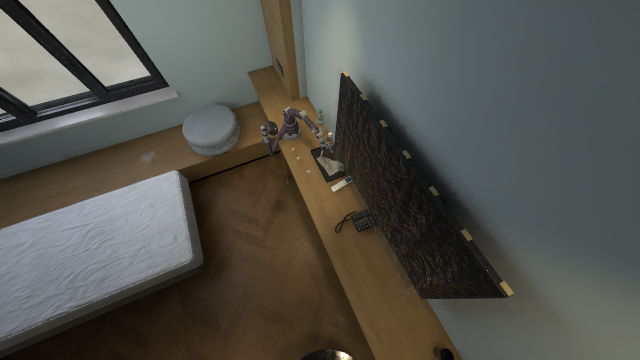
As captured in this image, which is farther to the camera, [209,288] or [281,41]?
[209,288]

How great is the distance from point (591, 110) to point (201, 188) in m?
2.85

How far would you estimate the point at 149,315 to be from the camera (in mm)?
2006

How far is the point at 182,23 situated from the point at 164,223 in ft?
5.36

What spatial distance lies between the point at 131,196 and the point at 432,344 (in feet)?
8.38

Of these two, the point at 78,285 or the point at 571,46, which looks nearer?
the point at 571,46

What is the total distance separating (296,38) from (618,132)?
1770 mm

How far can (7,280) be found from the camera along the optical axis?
1.71m

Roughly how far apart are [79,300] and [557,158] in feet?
8.86

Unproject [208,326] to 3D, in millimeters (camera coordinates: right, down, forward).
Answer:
(-963, 1265, 1968)

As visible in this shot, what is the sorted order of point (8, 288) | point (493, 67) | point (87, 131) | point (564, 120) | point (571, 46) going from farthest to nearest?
point (87, 131) > point (8, 288) > point (493, 67) > point (564, 120) > point (571, 46)

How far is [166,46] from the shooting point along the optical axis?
1.91m

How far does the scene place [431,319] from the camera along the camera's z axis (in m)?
1.35

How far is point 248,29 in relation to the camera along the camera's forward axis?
2058 millimetres

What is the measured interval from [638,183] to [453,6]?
0.55 m

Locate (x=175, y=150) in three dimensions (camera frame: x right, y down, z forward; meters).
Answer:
(-1.522, -0.311, 2.401)

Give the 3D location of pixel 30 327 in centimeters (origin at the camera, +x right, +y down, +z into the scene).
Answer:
(-200.2, 102.0, 157.6)

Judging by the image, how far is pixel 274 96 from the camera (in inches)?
87.27

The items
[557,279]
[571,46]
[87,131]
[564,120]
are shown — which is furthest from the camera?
[87,131]

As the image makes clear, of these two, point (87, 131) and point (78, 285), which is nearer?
point (78, 285)

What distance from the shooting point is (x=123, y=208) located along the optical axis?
197.4 cm

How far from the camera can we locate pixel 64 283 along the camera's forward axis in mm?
1697

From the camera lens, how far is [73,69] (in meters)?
1.79
